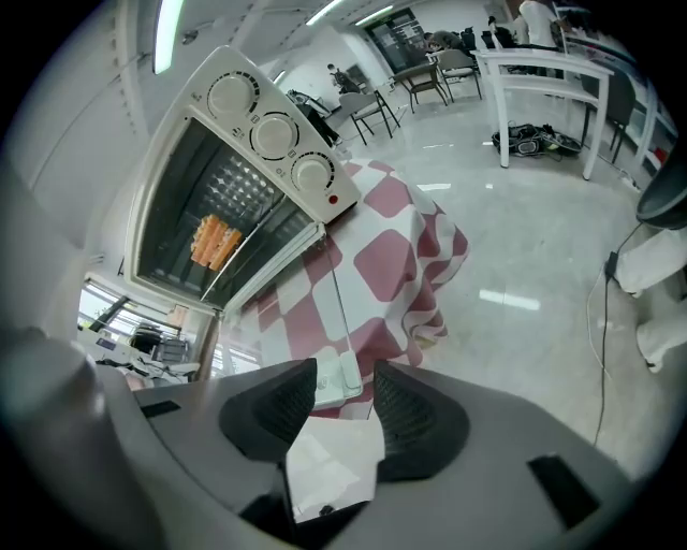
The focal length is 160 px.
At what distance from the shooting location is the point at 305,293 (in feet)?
0.787

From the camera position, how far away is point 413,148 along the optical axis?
1.403 m

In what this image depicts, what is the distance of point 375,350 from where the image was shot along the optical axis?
6.58 inches

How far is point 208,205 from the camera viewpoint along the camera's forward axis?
20.4cm

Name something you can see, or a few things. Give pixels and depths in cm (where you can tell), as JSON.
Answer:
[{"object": "red-and-white checked cloth", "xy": [413, 264], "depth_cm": 17.1}, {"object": "toaster oven", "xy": [181, 204]}]

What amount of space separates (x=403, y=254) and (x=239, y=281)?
1.014ft

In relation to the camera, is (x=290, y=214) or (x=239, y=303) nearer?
(x=290, y=214)

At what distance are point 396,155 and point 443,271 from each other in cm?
184.6

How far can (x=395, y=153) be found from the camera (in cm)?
154.4

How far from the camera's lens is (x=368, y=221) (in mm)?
225

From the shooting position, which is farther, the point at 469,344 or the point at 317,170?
the point at 469,344

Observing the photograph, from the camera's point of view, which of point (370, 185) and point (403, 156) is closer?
point (370, 185)

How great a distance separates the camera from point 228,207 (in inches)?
8.58

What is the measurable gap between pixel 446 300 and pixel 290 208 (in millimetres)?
842

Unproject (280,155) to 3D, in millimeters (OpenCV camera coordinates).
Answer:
(-71, -140, 149)

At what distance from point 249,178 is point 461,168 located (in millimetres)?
1545

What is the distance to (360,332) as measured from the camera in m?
0.166

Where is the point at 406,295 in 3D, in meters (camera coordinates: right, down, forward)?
(0.073, 0.019, 0.182)
